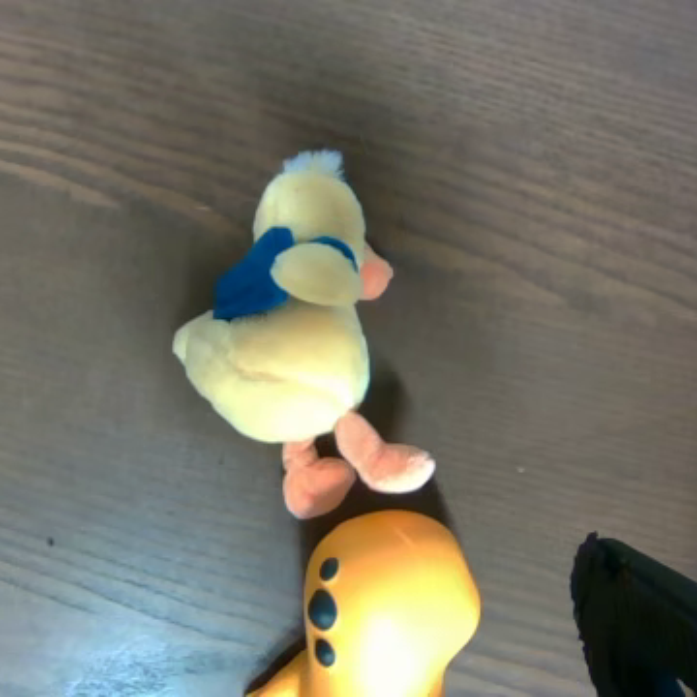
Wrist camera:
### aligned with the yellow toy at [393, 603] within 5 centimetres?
No

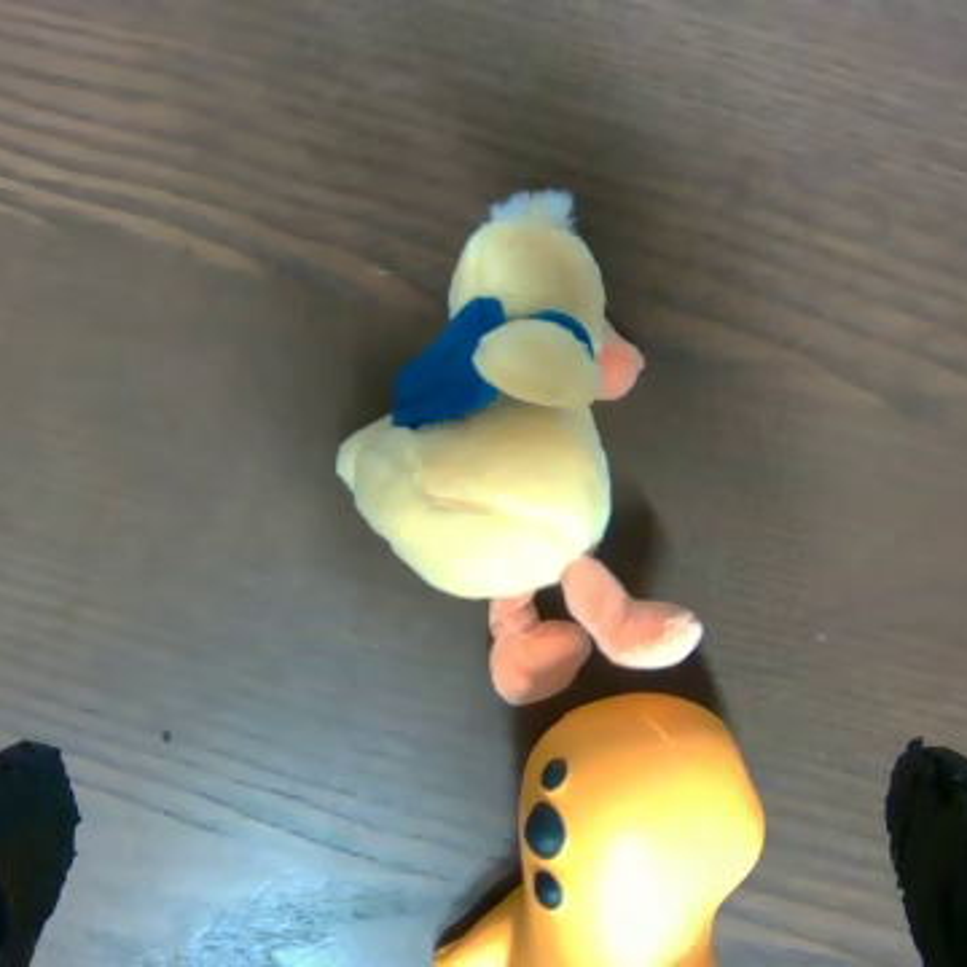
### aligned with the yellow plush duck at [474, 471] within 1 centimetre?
No

